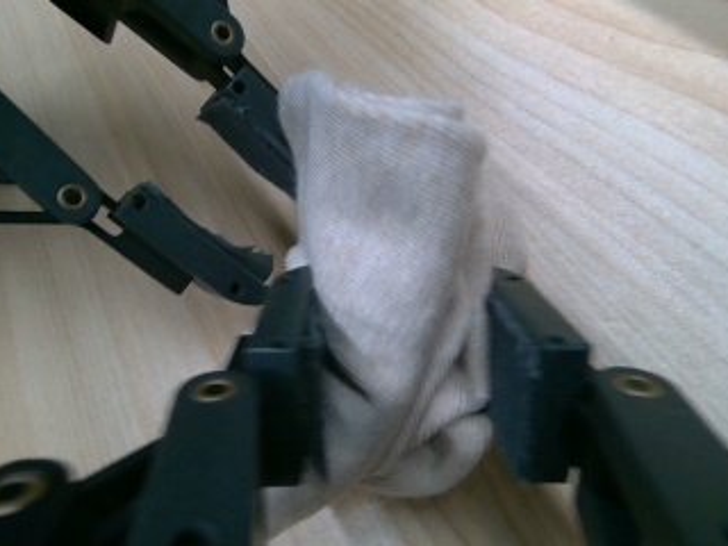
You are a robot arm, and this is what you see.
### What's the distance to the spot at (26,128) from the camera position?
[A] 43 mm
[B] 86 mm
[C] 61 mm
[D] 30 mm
B

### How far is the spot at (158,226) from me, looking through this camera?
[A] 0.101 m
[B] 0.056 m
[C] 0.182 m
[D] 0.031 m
A

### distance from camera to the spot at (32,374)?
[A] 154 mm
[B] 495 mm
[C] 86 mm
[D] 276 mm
A

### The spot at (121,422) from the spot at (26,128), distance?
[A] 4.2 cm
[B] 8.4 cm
B

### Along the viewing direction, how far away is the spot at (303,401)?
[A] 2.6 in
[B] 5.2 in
A

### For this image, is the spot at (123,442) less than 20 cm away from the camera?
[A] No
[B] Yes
B

